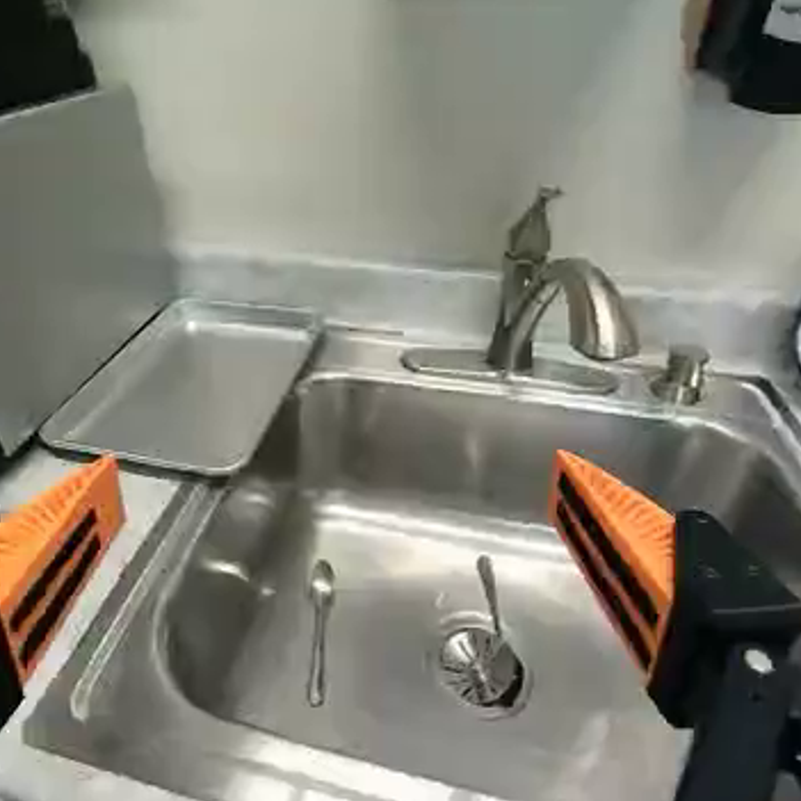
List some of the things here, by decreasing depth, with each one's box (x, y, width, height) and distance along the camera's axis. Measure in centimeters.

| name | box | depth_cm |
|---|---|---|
| metal tray | [39, 299, 283, 178] | 66.5 |
| metal spoon | [308, 559, 27, 148] | 66.4 |
| metal faucet | [486, 189, 153, 183] | 42.3 |

